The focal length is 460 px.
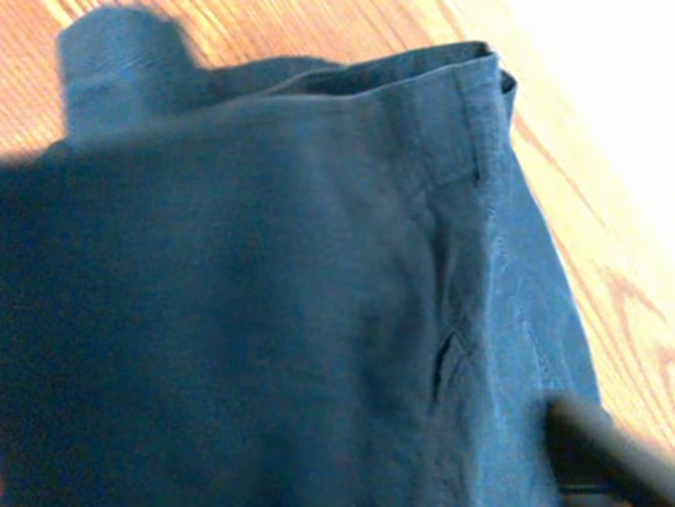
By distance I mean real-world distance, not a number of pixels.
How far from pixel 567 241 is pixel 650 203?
0.390 ft

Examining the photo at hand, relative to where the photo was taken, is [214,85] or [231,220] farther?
[214,85]

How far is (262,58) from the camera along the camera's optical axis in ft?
1.000

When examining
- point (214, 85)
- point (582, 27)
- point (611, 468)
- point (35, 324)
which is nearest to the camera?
point (611, 468)

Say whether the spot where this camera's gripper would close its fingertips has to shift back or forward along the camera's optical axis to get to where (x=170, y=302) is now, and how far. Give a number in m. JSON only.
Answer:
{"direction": "forward", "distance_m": 0.133}

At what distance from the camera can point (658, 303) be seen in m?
0.435

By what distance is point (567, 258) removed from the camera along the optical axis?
0.392m

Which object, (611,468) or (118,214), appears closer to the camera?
(611,468)

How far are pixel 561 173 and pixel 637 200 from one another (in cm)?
10.2

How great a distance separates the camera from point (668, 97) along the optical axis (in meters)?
0.374

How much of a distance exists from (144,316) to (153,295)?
1.1 cm

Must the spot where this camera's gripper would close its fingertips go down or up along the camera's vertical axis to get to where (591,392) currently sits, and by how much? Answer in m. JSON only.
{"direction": "down", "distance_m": 0.079}

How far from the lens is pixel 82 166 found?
0.751ft

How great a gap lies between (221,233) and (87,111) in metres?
0.099

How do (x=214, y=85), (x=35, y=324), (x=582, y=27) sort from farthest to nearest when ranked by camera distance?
(x=582, y=27), (x=214, y=85), (x=35, y=324)

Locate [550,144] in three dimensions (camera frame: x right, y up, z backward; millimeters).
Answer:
(196, 100, -412)

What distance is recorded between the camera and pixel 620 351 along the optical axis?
397mm

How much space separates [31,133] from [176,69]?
8.7 centimetres

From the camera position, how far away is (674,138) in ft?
1.275

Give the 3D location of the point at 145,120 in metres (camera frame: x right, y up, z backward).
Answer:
(-0.107, 0.074, -0.257)

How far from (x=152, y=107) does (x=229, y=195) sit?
0.071 metres

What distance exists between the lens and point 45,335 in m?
0.212

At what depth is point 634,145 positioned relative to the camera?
0.415 metres

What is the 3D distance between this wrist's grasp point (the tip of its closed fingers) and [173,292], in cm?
15.8

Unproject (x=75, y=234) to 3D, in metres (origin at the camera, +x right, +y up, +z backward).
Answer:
(-0.125, 0.009, -0.221)

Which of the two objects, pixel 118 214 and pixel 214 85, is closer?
pixel 118 214

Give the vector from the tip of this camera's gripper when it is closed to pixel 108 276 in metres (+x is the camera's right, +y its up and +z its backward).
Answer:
(-0.112, 0.023, -0.126)
